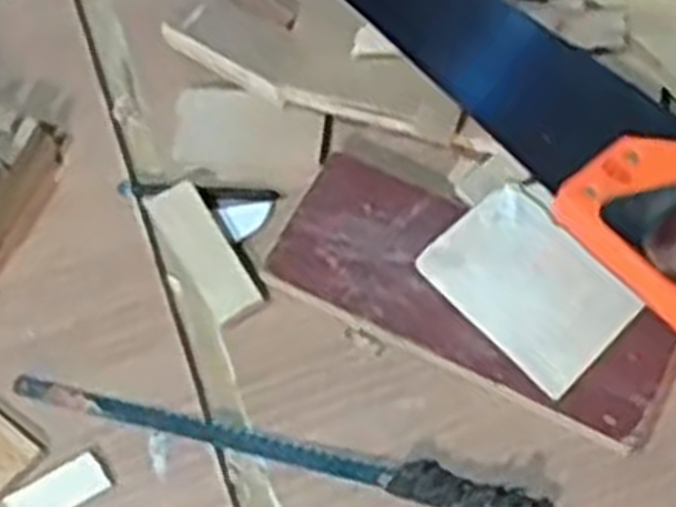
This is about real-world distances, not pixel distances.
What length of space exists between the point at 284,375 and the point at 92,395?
111mm

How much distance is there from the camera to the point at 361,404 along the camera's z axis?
67.4 cm

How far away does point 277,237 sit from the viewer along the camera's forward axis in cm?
71.9

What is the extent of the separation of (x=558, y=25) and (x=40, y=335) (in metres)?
0.37

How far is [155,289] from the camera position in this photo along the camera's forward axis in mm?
709

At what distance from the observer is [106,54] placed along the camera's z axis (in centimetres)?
78.7

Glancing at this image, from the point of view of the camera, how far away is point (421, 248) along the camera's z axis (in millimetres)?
691

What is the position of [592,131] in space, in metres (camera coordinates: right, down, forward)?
(0.150, -0.072, 0.669)

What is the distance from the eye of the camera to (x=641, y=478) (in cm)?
64.3

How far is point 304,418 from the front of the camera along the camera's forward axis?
67.2 centimetres

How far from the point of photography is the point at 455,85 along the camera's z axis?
2.208ft

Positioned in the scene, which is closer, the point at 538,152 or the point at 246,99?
the point at 538,152

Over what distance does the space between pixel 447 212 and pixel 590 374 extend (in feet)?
0.44

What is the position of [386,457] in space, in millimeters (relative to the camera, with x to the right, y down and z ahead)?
(28, 116, 653)

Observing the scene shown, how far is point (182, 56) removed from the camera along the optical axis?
769mm

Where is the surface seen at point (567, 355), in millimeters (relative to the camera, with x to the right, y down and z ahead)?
(132, 59, 649)

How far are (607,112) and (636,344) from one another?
0.14 m

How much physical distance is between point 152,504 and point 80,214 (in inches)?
7.56

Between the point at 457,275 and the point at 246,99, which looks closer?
the point at 457,275

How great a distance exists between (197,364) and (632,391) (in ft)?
0.84
